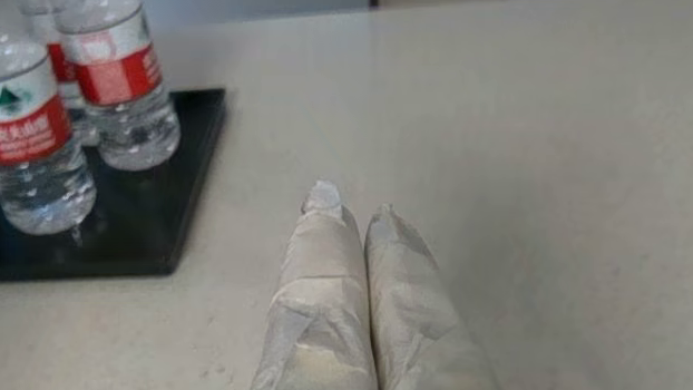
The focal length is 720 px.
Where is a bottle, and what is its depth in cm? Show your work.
Pixel: (110, 55)
Endpoints: (61, 34), (142, 8)
Apparent size = √((142 − 61)² + (34 − 8)²) = 85 px
Physical size ≈ 5.7 cm
Depth = focal length × physical size ÷ apparent size = 720 × 5.7 ÷ 85 = 48.3 cm
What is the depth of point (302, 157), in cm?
53.2
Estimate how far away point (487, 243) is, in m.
0.445
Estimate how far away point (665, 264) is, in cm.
41.7
